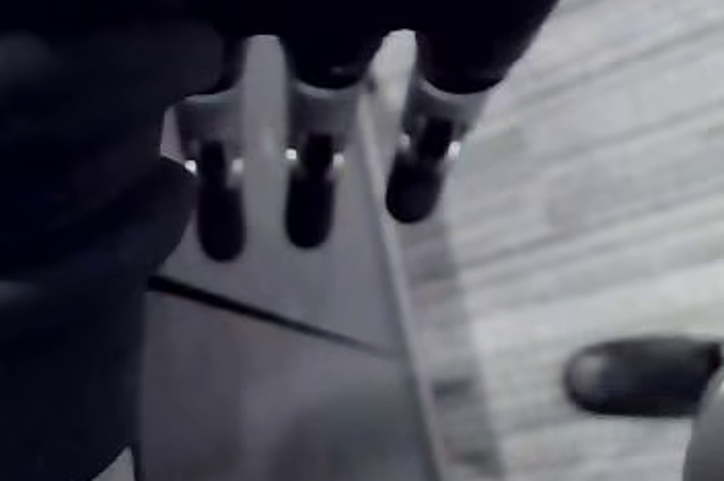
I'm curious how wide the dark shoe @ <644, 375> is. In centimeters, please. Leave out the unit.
6.6
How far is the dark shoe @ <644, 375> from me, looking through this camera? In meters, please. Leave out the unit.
0.522
